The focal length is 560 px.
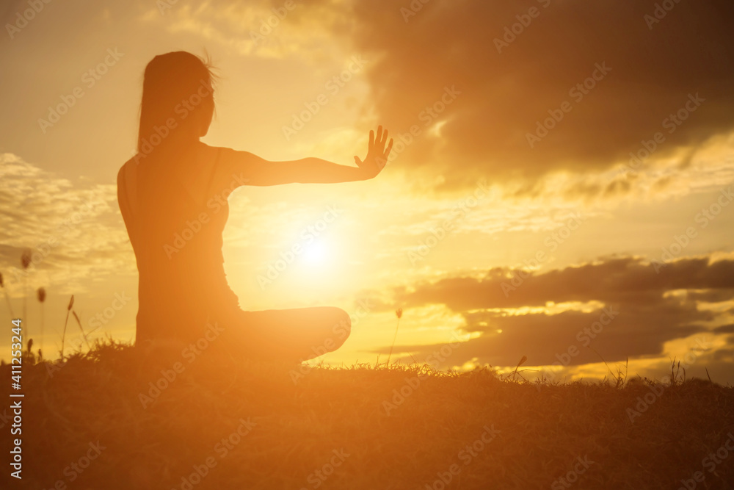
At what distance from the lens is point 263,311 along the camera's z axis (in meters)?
6.46

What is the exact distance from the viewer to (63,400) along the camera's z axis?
4.91 metres

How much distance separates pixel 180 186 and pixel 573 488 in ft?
15.8

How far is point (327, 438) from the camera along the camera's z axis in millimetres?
4969

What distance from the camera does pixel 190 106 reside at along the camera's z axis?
6086mm

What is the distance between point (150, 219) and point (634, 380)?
655 cm

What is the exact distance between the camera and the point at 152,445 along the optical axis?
4559 millimetres

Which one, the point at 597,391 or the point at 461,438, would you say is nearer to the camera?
the point at 461,438

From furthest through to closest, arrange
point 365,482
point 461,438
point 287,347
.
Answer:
point 287,347
point 461,438
point 365,482

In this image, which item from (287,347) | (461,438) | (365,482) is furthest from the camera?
(287,347)

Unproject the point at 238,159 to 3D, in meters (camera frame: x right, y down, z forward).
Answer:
(-1.41, -0.93, 6.09)

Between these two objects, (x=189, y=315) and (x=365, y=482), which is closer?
(x=365, y=482)

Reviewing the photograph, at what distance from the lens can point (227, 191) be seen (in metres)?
6.11

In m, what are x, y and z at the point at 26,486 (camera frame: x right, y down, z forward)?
(-2.53, 1.79, 4.14)

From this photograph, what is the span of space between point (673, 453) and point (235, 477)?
4259 millimetres

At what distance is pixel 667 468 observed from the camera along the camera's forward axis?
17.5 ft

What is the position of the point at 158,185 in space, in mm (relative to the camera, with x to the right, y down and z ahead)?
(-2247, -640, 5992)

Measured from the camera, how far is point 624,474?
5082 millimetres

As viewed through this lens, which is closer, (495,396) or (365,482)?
(365,482)

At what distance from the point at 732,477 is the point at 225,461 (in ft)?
15.2

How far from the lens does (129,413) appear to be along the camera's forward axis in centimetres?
483

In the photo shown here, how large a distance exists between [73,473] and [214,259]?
245 cm

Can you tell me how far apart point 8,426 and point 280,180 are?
11.1ft
